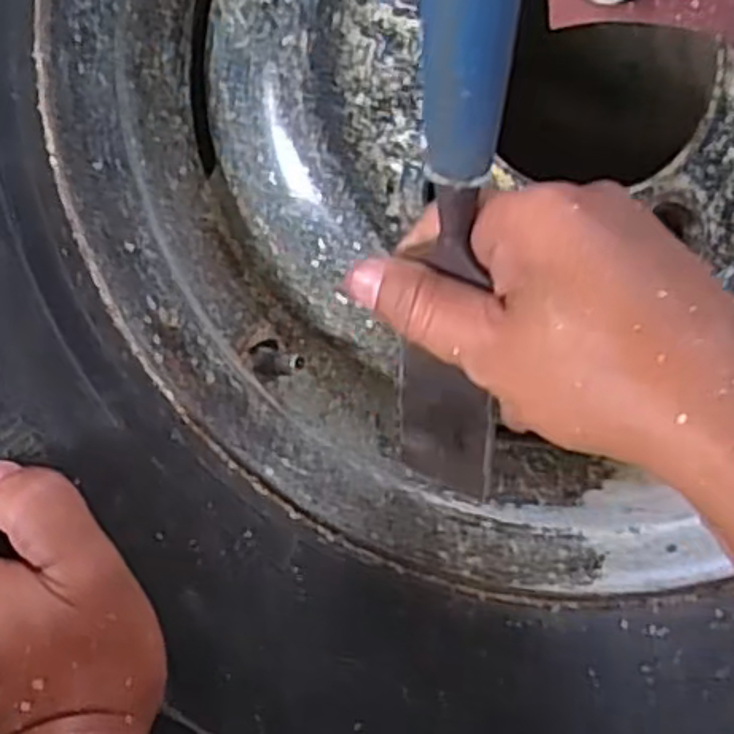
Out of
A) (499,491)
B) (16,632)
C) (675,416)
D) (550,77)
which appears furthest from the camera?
(550,77)

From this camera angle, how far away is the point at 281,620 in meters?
0.342

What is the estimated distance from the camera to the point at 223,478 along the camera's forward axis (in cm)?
34.5

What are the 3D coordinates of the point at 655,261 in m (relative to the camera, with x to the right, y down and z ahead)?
(0.079, -0.029, 0.258)

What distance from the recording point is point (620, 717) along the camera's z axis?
1.189ft

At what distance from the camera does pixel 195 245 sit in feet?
1.273

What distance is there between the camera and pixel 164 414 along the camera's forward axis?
0.340m

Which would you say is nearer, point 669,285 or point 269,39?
point 669,285

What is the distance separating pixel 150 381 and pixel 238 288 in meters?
0.072

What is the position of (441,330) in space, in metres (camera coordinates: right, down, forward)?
(0.023, -0.012, 0.283)

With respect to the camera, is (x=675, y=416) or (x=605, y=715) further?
(x=605, y=715)

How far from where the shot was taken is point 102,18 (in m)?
0.345

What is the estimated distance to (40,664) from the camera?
0.905 feet

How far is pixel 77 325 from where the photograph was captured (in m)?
0.328

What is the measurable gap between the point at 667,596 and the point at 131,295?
0.249 metres

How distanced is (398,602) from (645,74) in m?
0.357

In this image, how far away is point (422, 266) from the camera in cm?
29.0

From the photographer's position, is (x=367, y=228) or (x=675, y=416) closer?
(x=675, y=416)

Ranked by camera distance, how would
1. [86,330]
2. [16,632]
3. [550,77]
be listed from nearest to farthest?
[16,632]
[86,330]
[550,77]

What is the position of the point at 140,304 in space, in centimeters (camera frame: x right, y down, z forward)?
(-8.8, -2.4, 34.8)

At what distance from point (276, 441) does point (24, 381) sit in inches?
3.99

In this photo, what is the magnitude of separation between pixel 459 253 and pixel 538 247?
33 millimetres

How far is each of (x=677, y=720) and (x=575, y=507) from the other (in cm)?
9.3
